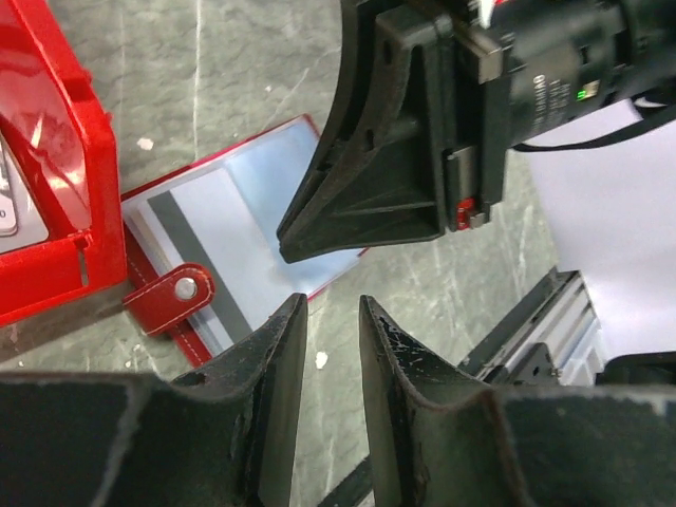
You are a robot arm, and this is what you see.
the point at (363, 27) camera range: 6.0 inches.
range to the point at (316, 89): 12.1 inches.
range offset the point at (211, 334) behind the point at (571, 93): 2.2 inches.
distance from the point at (45, 24) to the point at (571, 93): 7.2 inches.
depth gap the point at (98, 232) vs the point at (45, 24): 0.9 inches.
